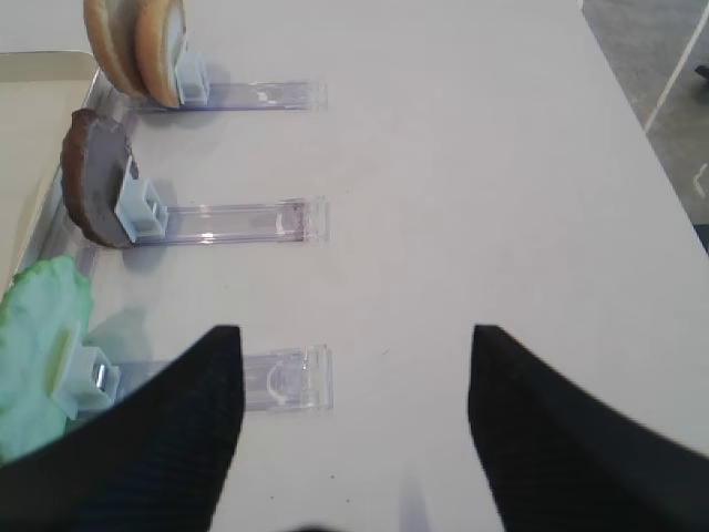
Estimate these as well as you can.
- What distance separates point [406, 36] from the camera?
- Estimated at 56 cm.
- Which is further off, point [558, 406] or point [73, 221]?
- Point [73, 221], it's more distant.
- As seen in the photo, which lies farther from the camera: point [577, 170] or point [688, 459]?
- My answer is point [577, 170].
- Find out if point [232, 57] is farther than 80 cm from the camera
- no
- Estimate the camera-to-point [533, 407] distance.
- It's 9 cm away.
